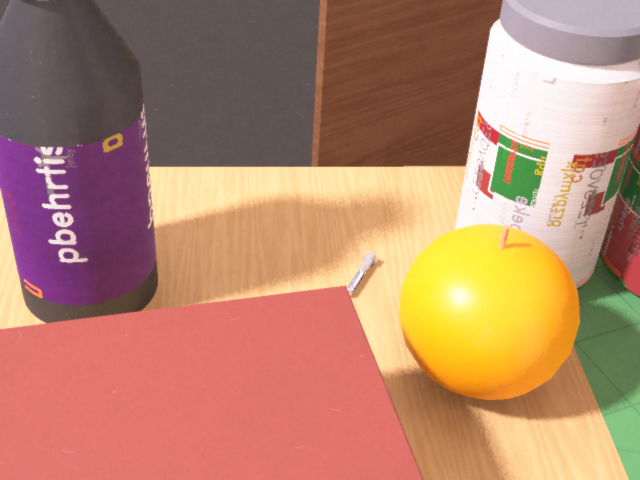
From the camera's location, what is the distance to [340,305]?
1.083 feet

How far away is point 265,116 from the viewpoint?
81.80 inches

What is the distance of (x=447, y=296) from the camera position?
0.34 meters

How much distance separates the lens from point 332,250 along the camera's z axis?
448 millimetres

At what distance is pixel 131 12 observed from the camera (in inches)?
97.59

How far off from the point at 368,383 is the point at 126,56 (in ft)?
0.51

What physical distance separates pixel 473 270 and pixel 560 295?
0.04 metres

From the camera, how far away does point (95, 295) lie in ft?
1.26

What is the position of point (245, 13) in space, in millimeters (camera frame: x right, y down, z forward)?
(-208, -631, 2510)

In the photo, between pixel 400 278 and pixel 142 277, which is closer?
pixel 142 277

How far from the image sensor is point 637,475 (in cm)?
34.9

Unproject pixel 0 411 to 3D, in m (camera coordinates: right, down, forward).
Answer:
(-0.101, 0.054, 0.284)

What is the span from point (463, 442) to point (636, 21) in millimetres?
177

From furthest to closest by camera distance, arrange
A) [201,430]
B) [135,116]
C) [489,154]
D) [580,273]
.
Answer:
[580,273] > [489,154] > [135,116] > [201,430]

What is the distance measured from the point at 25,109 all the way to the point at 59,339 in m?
0.09

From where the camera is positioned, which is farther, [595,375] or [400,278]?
[400,278]

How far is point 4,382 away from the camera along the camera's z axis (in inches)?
11.54
